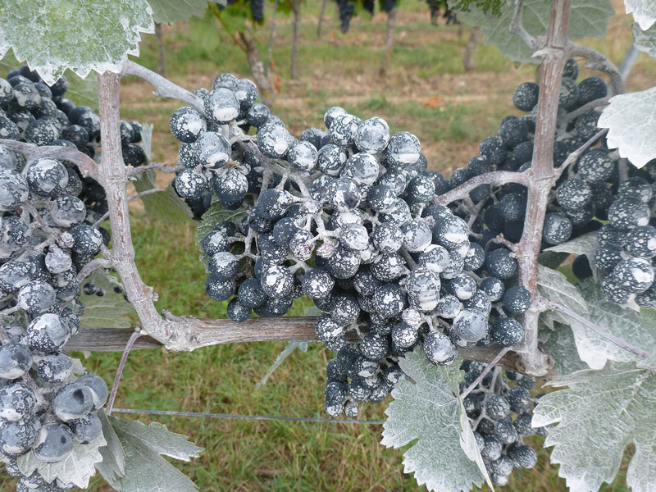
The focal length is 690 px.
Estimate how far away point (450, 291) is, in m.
0.290
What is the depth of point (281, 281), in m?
0.274
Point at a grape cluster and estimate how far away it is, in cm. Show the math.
Pixel: (343, 239)
Edges: (173, 116), (512, 344)
Size in the image = √((512 - 173)² + (344 - 116)²) = 409 px
True size ≈ 16.9 cm
Depth = focal length · true size / size in the image = 690 · 16.9 / 409 = 28.5 cm
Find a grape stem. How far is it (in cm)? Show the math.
Pixel: (595, 329)
Edges: (542, 300), (648, 357)
Size in the image = √((648 - 542)² + (357 - 300)²) = 120 px
True size ≈ 5.1 cm
Depth = focal length · true size / size in the image = 690 · 5.1 / 120 = 29.3 cm
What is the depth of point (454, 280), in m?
0.289
